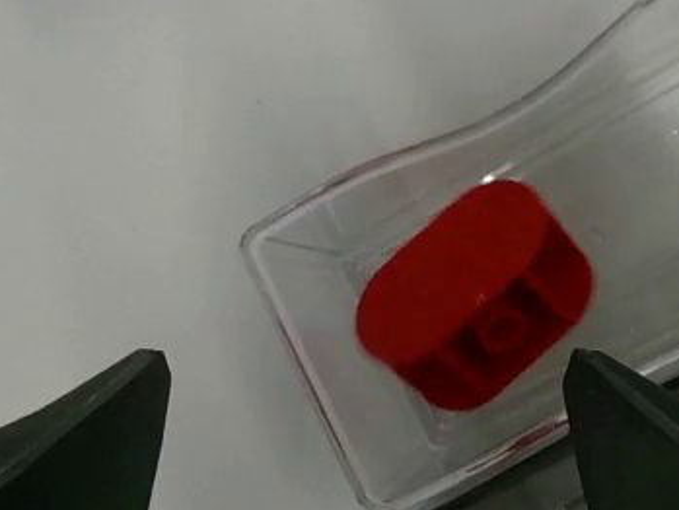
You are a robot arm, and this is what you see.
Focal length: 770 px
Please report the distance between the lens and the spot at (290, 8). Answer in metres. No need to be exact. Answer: About 0.27 metres.
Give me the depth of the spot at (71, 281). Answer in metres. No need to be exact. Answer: About 0.30 metres.
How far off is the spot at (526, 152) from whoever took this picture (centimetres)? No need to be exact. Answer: About 24 centimetres.
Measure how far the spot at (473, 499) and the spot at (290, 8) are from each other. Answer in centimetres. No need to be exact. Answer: About 18 centimetres.
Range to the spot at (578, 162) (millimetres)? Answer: About 237 millimetres.
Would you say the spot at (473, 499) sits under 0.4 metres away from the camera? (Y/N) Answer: Y.
